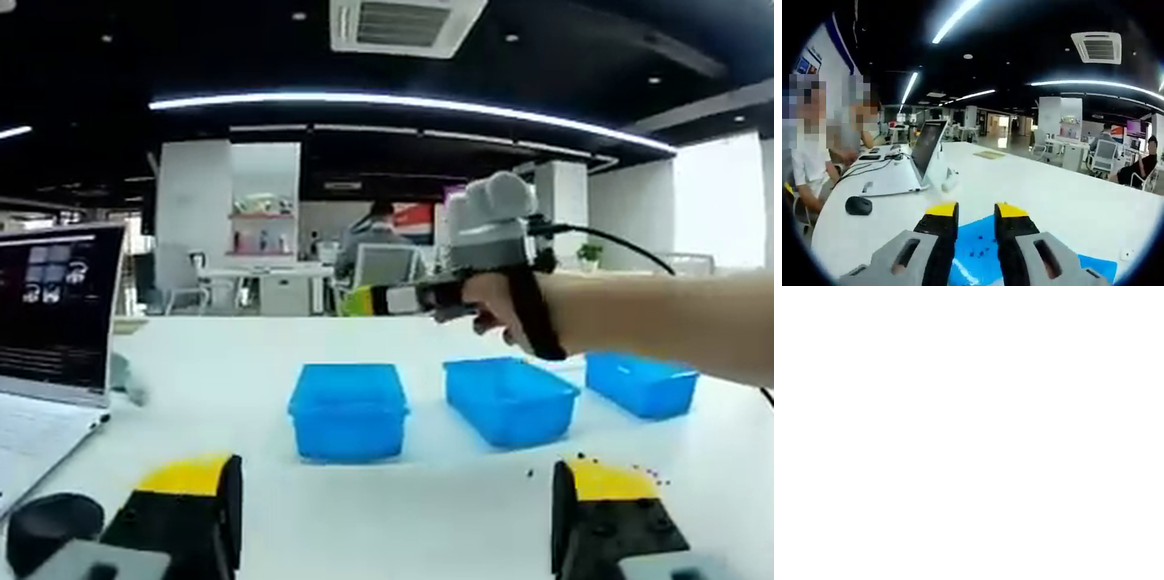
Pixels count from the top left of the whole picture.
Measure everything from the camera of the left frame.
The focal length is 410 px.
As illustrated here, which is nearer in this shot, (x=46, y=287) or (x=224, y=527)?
(x=224, y=527)

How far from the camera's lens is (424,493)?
32.7cm

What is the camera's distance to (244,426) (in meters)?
0.444

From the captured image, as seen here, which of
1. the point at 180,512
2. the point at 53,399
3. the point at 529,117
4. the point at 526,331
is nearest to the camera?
the point at 180,512

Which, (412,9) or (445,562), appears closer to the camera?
(445,562)

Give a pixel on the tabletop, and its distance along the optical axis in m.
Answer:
[377, 552], 0.249 m

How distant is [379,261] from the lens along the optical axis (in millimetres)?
2854

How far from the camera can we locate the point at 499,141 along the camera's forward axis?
465.1cm

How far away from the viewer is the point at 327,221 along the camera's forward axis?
489.6cm

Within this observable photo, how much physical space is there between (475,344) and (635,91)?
3.789 metres

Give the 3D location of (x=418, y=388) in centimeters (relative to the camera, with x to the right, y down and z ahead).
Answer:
(4.7, 14.9, 60.6)

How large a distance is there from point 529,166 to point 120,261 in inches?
213.56

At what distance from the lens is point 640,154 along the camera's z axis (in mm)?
4300

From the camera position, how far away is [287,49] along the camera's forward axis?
2752 millimetres

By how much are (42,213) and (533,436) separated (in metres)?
5.403

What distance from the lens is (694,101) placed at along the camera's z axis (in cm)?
303.4

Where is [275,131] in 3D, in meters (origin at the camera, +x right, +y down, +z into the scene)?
(-1.299, -1.847, 4.419)

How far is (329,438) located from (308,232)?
4645 millimetres
